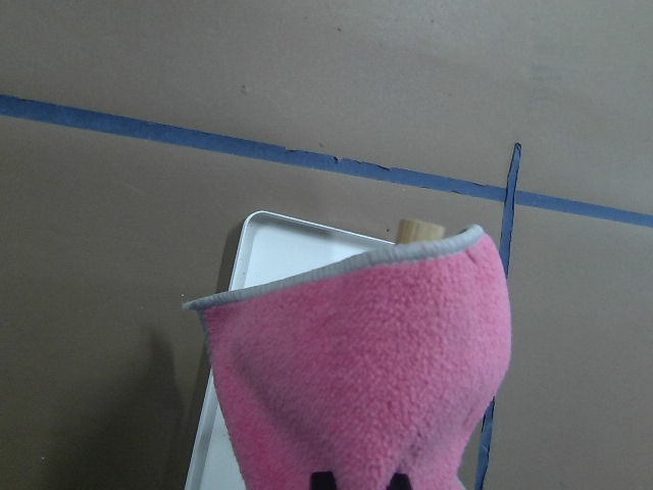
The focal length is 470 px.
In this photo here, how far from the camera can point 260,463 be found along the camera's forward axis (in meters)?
0.179

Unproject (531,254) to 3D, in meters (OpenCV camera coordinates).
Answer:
(0.150, 0.005, 0.349)

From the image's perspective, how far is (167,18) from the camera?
0.255m

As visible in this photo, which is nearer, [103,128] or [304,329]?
[304,329]

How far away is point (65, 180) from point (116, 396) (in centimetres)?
11.6

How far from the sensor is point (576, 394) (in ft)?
1.215

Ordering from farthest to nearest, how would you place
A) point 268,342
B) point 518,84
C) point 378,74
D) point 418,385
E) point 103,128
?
point 518,84
point 378,74
point 103,128
point 268,342
point 418,385

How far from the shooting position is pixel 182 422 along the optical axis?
0.871 ft

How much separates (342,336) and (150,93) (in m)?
0.175

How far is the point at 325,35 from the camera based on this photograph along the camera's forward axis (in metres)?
0.286

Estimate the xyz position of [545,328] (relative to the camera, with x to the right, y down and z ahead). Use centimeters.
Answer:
(16.4, 6.0, 35.6)

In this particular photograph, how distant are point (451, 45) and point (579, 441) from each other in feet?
1.036

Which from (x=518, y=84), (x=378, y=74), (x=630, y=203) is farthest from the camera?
(x=630, y=203)

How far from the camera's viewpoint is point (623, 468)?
1.288ft

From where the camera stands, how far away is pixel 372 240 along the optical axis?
11.80 inches

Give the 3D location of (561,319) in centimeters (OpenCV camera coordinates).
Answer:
(17.9, 5.4, 36.2)

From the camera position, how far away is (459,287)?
0.537ft

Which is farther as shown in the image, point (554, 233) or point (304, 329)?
point (554, 233)

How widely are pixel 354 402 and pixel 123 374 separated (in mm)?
155

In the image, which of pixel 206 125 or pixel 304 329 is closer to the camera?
pixel 304 329

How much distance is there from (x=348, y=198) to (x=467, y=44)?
0.452ft

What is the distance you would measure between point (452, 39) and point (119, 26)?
206 mm

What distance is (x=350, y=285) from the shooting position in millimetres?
167
